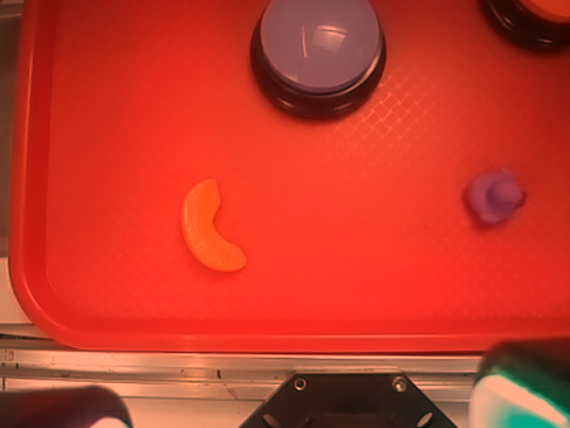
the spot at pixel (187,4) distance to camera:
32.2 cm
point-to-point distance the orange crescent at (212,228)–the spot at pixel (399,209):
12.3 cm
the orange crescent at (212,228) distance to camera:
28.9 cm
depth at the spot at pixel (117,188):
30.5 cm
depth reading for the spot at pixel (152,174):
30.6 cm
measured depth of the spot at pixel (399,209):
29.6 cm
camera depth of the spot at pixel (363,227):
29.5 cm
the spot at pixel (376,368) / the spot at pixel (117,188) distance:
20.8 cm
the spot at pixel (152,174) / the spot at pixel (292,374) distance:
16.1 cm
